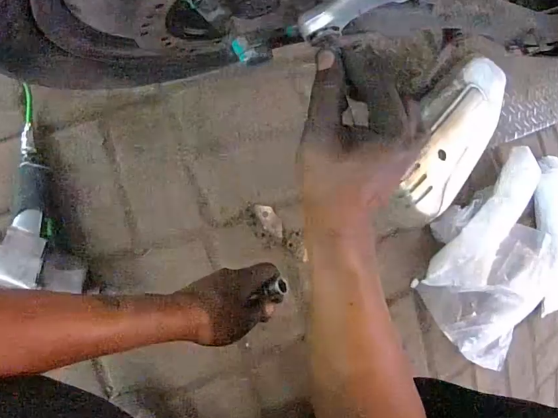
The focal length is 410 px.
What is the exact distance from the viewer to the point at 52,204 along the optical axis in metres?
0.497

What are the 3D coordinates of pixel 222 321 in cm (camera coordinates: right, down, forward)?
(-5.3, 10.7, 37.5)

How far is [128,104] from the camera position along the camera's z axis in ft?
1.877

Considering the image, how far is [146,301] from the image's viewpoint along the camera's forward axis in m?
0.334

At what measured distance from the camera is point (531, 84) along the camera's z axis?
2.944 ft

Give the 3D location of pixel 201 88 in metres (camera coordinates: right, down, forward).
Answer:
(-0.118, -0.191, 0.616)

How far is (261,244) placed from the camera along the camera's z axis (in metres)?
0.608

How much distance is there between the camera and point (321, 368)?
316mm

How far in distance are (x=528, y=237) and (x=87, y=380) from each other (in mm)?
761

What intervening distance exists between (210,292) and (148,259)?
0.673 feet

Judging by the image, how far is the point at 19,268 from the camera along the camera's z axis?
1.389 feet

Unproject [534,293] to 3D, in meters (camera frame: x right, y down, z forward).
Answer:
(0.488, 0.152, 0.649)

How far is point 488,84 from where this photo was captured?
761 millimetres

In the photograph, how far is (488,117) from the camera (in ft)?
2.443
